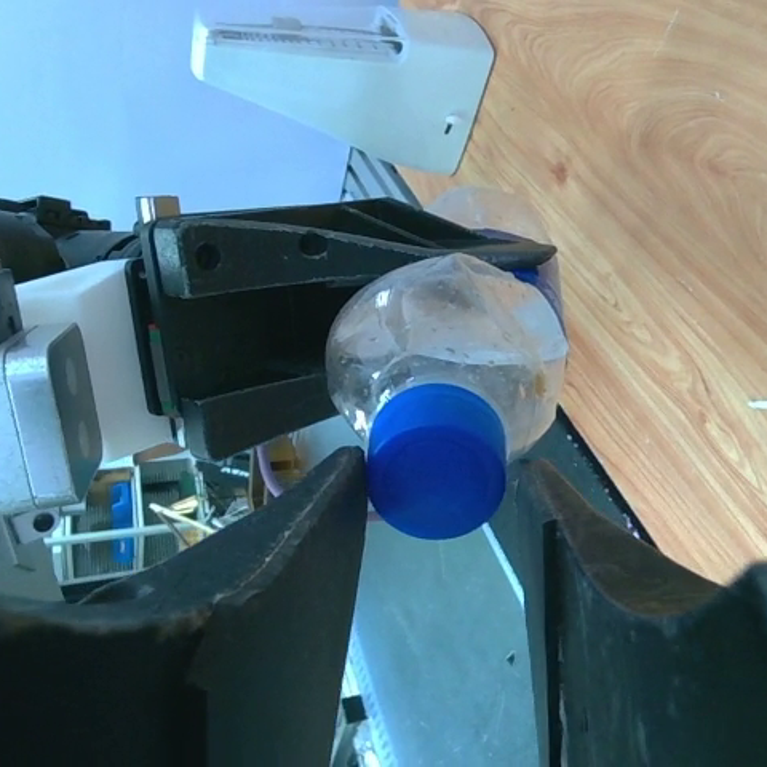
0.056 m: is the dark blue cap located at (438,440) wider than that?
no
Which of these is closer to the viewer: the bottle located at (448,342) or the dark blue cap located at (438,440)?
dark blue cap
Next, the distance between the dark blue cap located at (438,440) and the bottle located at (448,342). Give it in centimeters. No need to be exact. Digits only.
4
